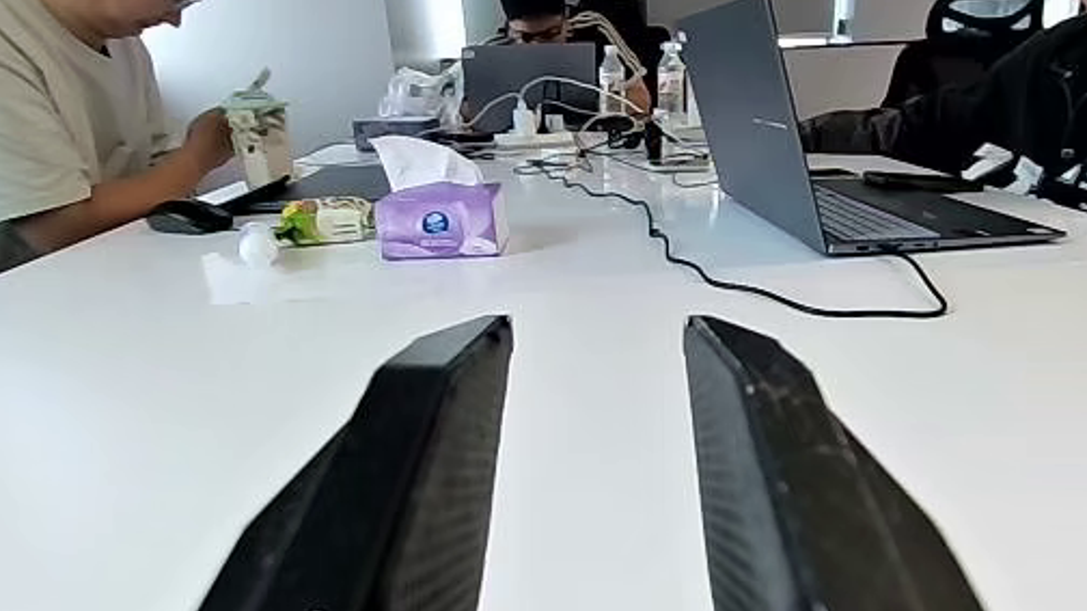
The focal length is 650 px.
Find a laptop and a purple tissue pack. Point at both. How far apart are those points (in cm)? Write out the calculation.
Laptop: at (807, 204), depth: about 63.0 cm
Purple tissue pack: at (432, 221), depth: about 65.2 cm
Offset in the image plane: about 36.9 cm
Depth offset = 65.2 - 63.0 = 2.2 cm
Distance = sqrt(offset in the image plane^2 + depth offset^2) = sqrt(36.9^2 + 2.2^2) = 37.0 cm
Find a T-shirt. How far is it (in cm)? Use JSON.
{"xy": [35, 117], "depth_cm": 84.6}
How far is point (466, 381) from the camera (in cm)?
7.6
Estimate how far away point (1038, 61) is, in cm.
94.4
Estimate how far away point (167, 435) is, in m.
0.36
